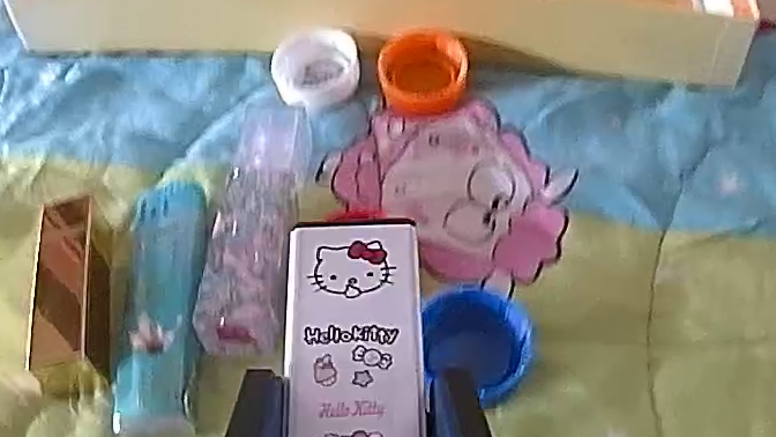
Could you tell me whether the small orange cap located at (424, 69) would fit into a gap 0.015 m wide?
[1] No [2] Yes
1
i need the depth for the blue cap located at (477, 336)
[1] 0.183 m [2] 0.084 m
1
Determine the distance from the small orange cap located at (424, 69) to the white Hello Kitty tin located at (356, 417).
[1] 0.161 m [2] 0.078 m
1
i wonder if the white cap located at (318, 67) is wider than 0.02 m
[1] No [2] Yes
2
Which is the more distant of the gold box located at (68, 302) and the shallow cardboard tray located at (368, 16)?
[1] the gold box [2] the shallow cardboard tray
2
